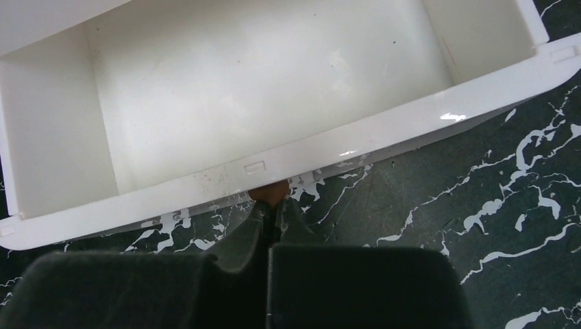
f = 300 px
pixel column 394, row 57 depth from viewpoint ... 7.8 in
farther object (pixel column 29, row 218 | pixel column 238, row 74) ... pixel column 238, row 74
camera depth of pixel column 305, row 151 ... 4.7 in
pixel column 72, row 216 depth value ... 5.3 in
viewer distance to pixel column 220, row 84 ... 8.4 in
